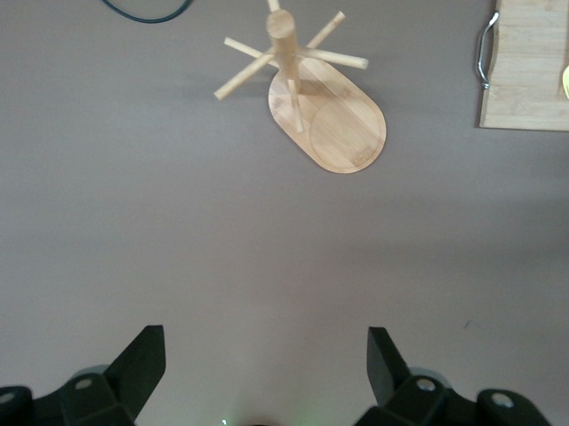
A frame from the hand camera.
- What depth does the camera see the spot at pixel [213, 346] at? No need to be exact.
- Roughly 67 cm from the viewpoint.
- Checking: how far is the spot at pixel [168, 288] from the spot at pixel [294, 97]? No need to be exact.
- Around 43 cm, point to point.
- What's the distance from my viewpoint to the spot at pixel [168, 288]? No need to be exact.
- Estimated at 65 cm.
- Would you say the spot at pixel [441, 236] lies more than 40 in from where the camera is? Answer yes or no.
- No.
